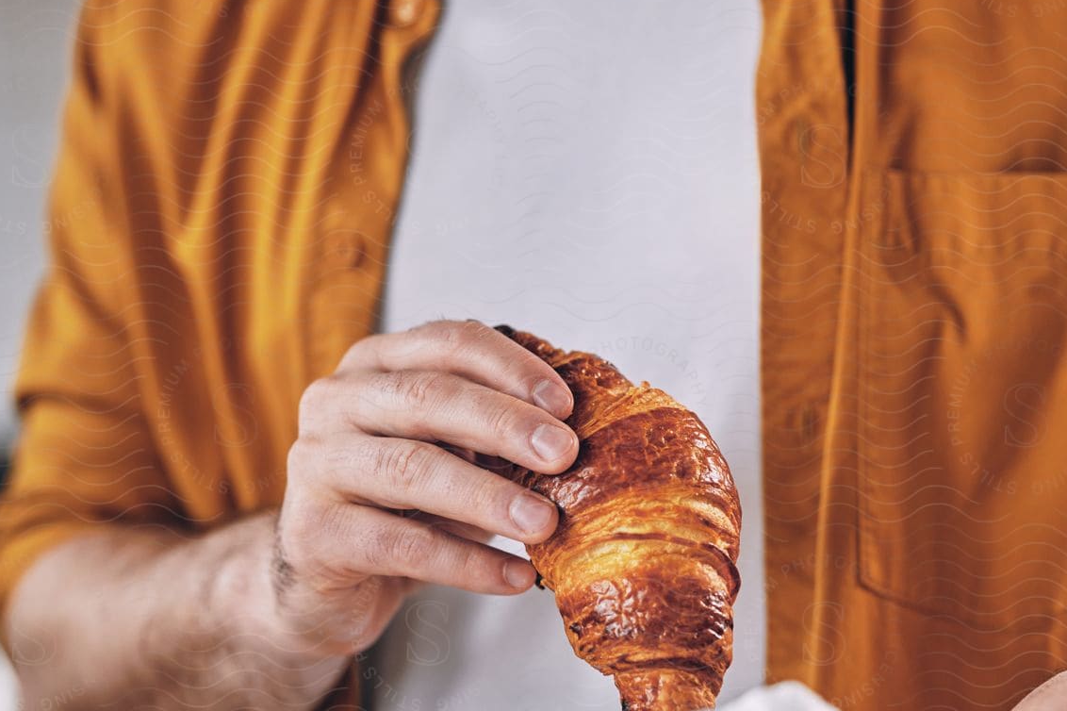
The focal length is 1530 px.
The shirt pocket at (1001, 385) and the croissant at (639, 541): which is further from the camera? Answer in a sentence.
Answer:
Of the shirt pocket at (1001, 385) and the croissant at (639, 541), the more remote from the camera is the shirt pocket.
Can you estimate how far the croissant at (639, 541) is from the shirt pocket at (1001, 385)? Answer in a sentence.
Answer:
A string stretched from the shirt pocket at (1001, 385) to the croissant at (639, 541) would measure 0.207 metres.
